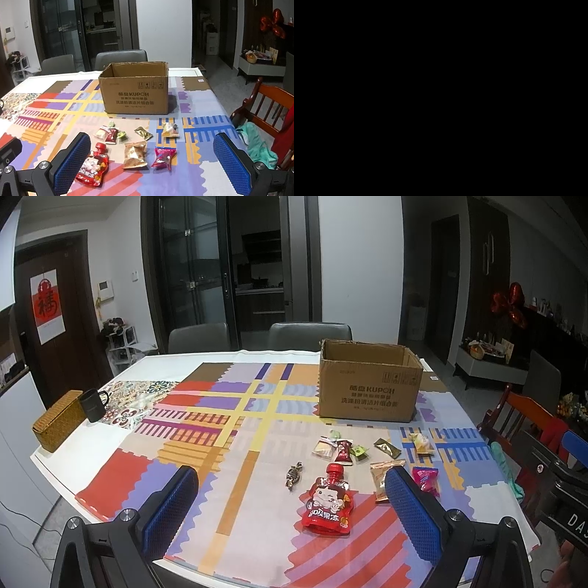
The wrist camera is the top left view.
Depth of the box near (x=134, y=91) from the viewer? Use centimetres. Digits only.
48.3
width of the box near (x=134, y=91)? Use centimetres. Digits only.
22.8
